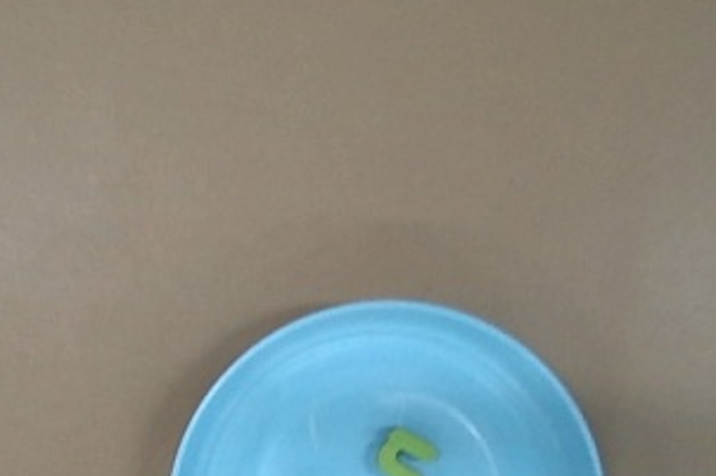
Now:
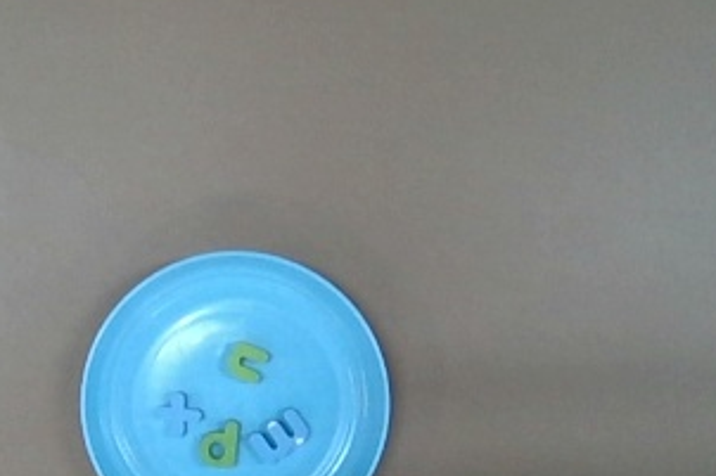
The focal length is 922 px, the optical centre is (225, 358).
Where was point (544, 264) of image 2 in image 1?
out of view
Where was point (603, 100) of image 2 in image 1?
out of view
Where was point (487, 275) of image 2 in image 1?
out of view
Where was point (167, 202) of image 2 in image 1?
[318, 221]
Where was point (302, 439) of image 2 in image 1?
out of view
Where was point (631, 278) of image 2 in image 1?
out of view
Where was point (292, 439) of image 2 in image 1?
out of view
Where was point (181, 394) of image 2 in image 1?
out of view
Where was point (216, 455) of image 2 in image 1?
out of view
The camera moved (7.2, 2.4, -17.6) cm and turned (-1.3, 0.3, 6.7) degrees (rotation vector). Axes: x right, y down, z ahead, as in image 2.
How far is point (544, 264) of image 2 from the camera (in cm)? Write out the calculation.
Same point in image 1: out of view, so can't triangulate
Depth by eye ~ 61.5 cm
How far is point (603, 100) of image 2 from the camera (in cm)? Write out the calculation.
Same point in image 1: out of view, so can't triangulate
Depth by eye ~ 60.8 cm
